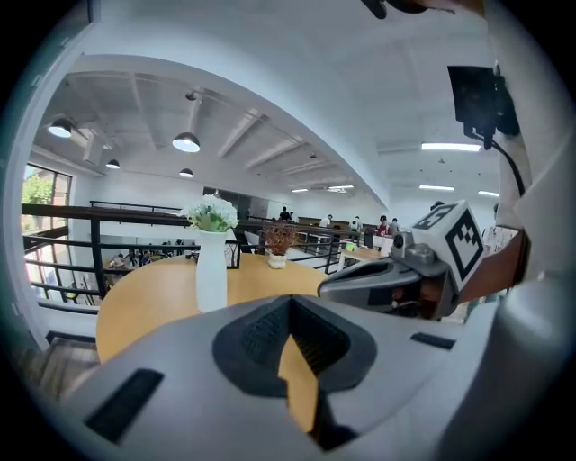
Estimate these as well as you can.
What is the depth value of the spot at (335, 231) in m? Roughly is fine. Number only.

2.0

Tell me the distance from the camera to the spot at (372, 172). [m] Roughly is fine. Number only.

3.0

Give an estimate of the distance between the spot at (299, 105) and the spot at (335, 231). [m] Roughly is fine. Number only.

1.7

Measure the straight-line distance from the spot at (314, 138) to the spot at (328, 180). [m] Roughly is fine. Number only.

4.3

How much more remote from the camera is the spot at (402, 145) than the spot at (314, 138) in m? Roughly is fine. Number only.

1.2

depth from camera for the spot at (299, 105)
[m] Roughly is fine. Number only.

1.2

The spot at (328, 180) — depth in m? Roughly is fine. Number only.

5.4

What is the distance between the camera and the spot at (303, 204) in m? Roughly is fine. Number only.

6.2

